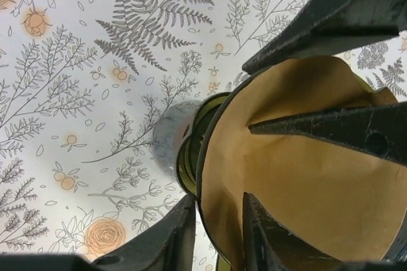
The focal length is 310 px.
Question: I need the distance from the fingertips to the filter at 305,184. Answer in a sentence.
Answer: The filter at 305,184 is 4.9 cm away.

